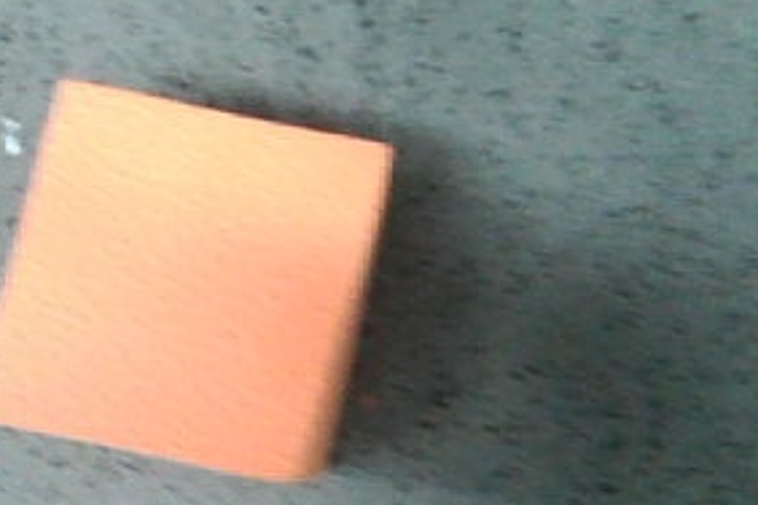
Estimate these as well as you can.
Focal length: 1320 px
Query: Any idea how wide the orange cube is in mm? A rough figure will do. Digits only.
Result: 60
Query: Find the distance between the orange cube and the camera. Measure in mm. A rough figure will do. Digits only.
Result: 225
